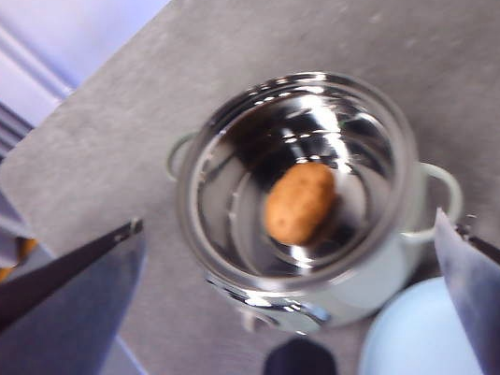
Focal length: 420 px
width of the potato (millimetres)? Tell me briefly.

About 65 mm.

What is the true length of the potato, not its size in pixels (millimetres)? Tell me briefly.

About 92 mm.

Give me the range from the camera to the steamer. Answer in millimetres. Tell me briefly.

Around 420 mm.

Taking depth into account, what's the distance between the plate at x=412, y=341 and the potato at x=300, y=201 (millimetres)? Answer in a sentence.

I'd say 174 mm.

